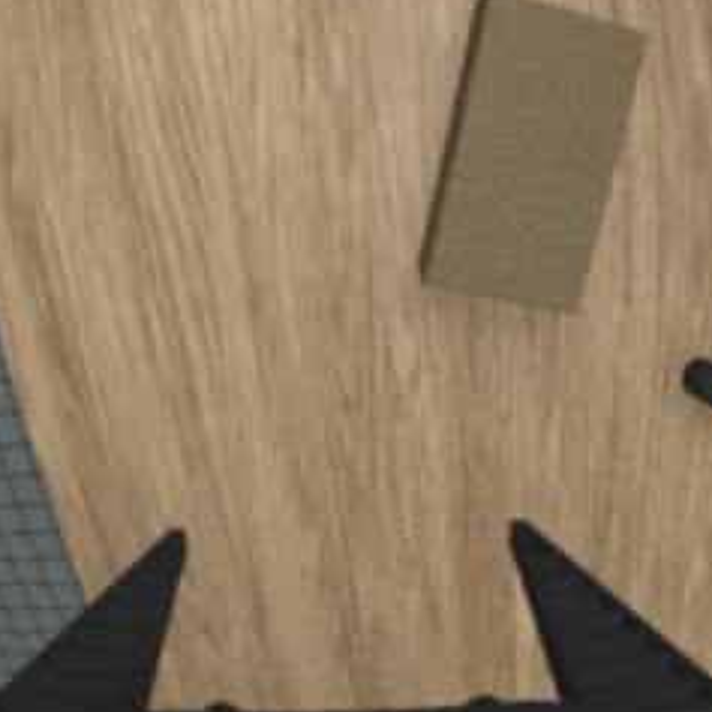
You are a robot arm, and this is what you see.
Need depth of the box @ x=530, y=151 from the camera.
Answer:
0.216 metres
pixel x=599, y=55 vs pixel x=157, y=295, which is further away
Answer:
pixel x=157, y=295
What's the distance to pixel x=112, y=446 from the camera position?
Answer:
0.274 metres
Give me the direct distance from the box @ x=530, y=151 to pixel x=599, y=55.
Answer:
0.037 metres
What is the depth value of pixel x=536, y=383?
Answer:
0.270 metres
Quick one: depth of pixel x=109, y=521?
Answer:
0.287 metres
